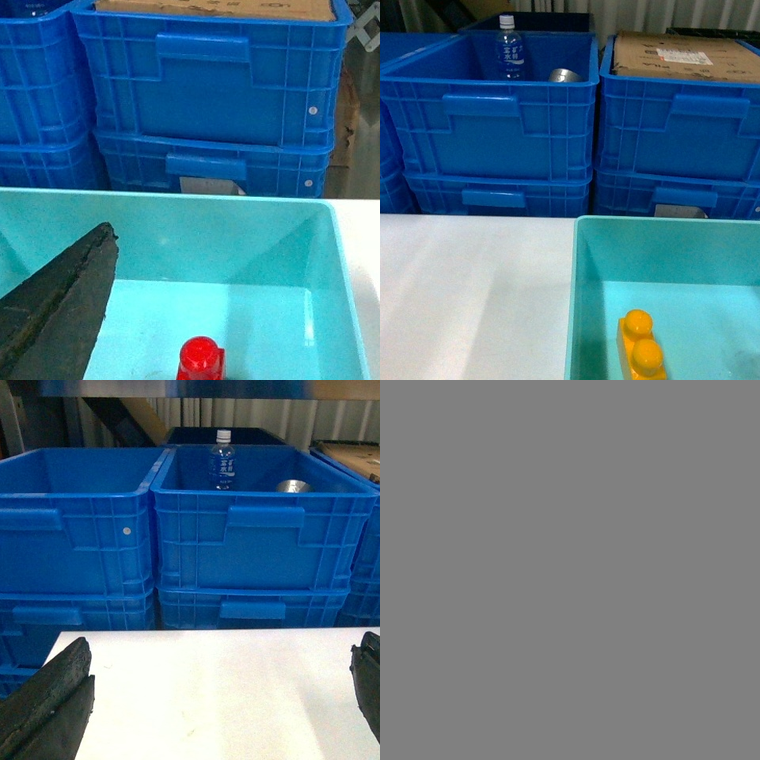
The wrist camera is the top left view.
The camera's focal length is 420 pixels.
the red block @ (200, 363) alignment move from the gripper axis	left 44 millimetres, down 191 millimetres
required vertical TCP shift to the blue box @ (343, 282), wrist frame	down 150 millimetres
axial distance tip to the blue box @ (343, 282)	121 millimetres
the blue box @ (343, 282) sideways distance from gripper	right 52 millimetres
